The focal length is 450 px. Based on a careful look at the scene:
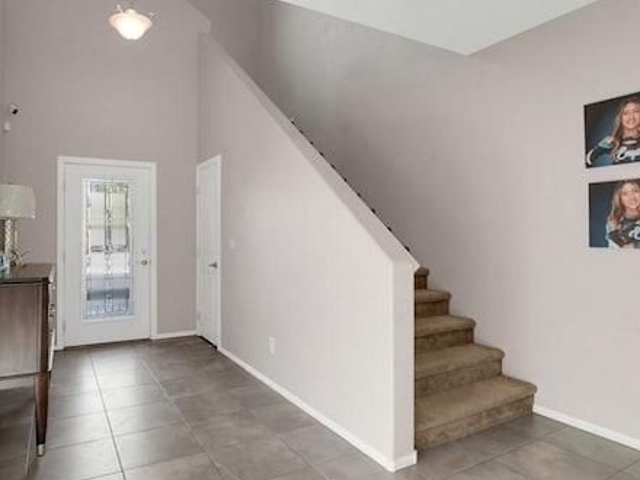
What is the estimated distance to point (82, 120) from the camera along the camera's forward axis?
4973mm

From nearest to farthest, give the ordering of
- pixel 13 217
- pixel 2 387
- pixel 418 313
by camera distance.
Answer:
1. pixel 2 387
2. pixel 13 217
3. pixel 418 313

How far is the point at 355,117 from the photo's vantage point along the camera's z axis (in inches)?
194

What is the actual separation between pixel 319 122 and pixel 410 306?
3.59 metres

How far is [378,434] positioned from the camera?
2.61 metres

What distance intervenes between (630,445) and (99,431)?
3.33 meters

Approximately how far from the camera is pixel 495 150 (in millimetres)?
3469

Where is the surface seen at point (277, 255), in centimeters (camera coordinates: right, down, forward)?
(-36, 13, 370)

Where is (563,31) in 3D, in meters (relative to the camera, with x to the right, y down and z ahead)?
(1.62, -1.40, 3.06)

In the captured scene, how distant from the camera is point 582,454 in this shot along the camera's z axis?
8.86 feet

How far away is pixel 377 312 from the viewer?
8.54 feet

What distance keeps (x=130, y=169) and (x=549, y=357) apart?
4.67m

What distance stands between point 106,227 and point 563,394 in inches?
187

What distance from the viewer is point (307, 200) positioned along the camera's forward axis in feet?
10.6

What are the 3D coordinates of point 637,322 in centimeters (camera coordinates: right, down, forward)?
(189, 49, 275)

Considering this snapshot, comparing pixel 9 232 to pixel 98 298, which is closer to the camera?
pixel 9 232

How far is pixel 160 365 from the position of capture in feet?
14.1

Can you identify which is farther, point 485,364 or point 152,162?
point 152,162

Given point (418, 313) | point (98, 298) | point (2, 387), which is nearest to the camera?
point (2, 387)

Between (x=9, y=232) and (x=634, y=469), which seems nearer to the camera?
(x=634, y=469)

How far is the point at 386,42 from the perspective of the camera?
4.46m

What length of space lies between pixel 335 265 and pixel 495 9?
6.05 ft

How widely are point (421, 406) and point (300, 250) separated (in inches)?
53.5
